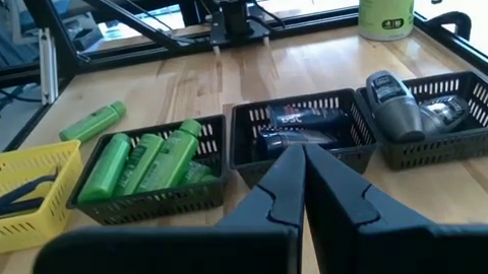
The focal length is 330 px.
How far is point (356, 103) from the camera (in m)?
0.385
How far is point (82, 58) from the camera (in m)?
0.683
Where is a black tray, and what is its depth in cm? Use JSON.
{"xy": [200, 196], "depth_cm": 32.7}
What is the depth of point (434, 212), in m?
0.312
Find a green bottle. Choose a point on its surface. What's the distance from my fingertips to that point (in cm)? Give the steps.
Where the fingertips would meet: at (308, 154), depth ≈ 10.9 cm
Green bottle: at (99, 188), depth ≈ 31.1 cm
Ahead = object depth - fingertip depth = 31.1 - 10.9 = 20.2 cm
Right of the fingertips ≈ -17.8 cm
Down from the fingertips ≈ 6.7 cm
Distance = √(ahead² + right² + down²) = √(20.2² + (-17.8)² + 6.7²) = 27.7 cm
